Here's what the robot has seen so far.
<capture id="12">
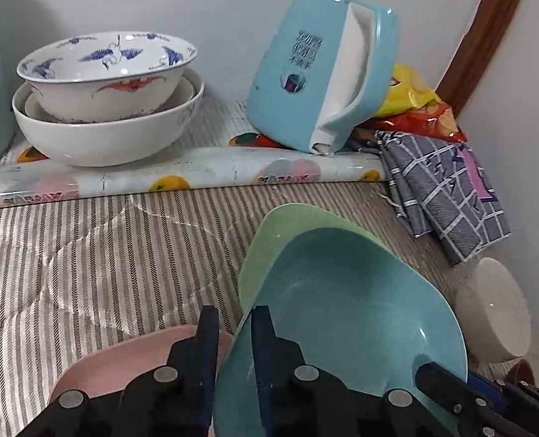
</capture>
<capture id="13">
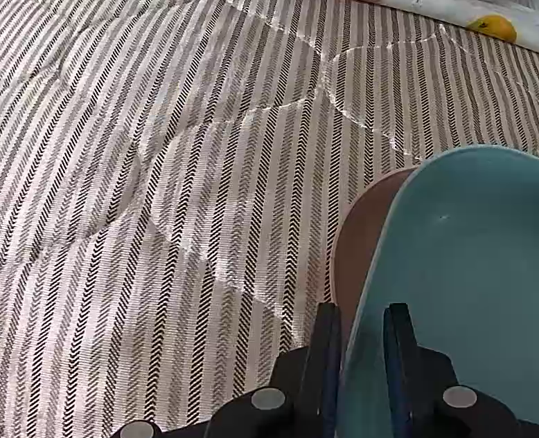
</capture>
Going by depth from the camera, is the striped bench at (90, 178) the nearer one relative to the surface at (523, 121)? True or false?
true
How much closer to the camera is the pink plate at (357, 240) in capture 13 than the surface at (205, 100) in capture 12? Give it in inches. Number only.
10.6
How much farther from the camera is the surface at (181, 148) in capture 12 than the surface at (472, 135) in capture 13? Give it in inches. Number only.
4.2
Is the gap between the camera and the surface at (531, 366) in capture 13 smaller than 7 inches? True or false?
true
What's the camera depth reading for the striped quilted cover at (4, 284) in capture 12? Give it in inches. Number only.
6.6
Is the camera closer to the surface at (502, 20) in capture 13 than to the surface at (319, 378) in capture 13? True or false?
false
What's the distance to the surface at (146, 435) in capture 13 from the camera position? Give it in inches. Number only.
2.8
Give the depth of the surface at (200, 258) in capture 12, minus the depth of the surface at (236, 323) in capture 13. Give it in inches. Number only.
3.5
